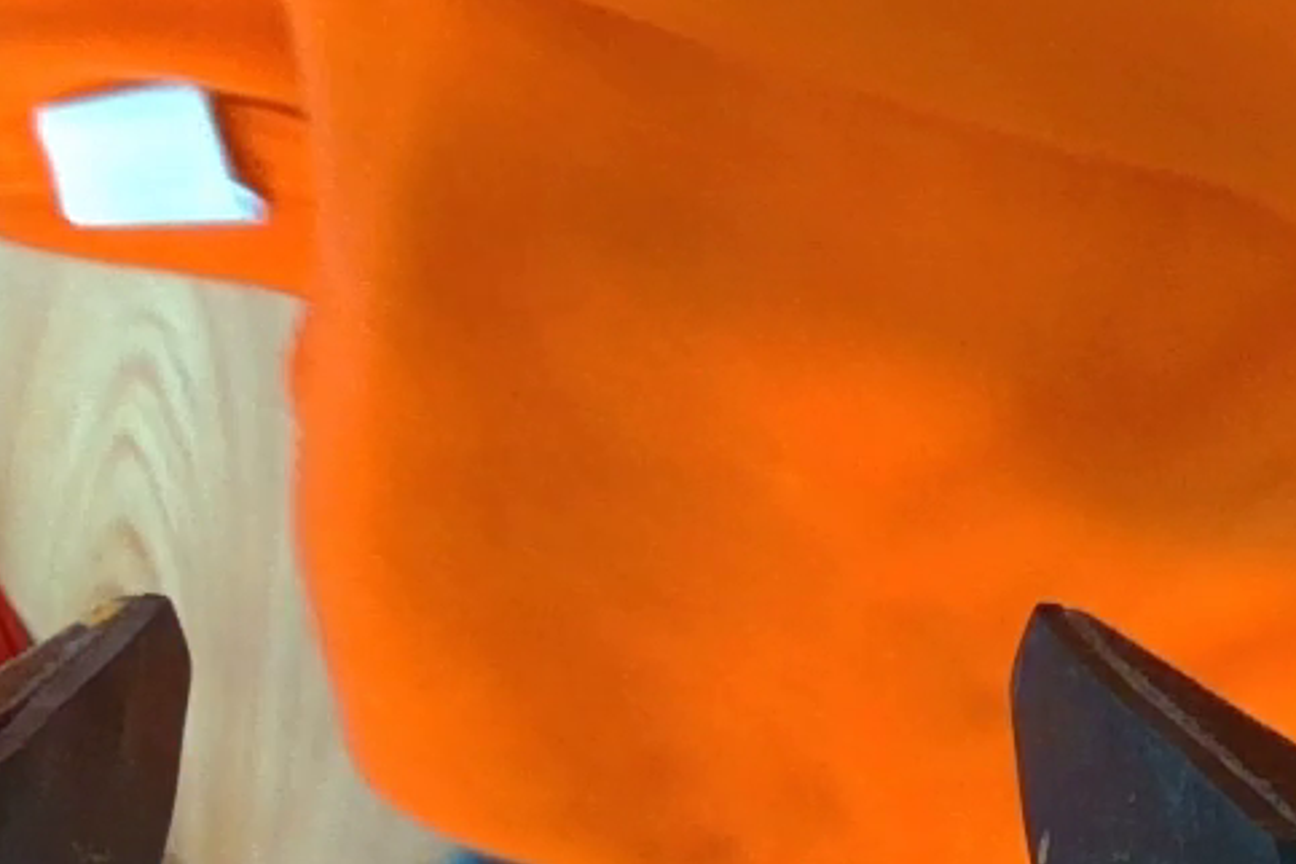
Give three numbers, x, y, z, in inches: the position of the collar tag relative to the camera, with axes x right, y forward, z up. Answer: (-2.5, 9.5, 1.6)
